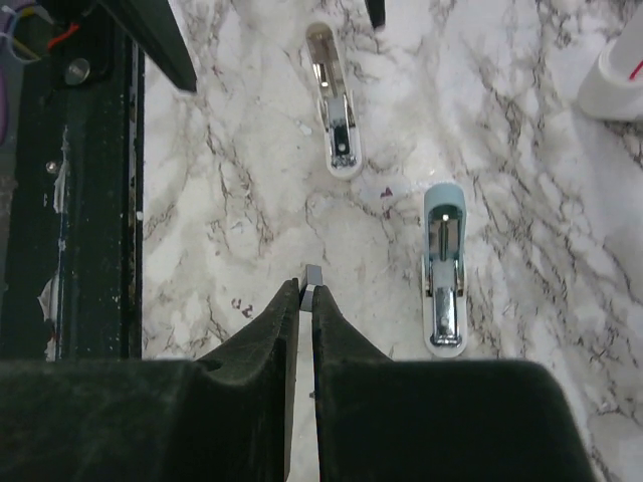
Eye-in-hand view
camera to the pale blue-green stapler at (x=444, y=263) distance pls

24.9 centimeters

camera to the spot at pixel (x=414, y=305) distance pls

26.9 centimeters

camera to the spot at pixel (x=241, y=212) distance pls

31.8 centimeters

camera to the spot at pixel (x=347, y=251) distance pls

28.9 centimeters

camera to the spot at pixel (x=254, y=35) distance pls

35.7 centimeters

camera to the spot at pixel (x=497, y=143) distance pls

28.0 centimeters

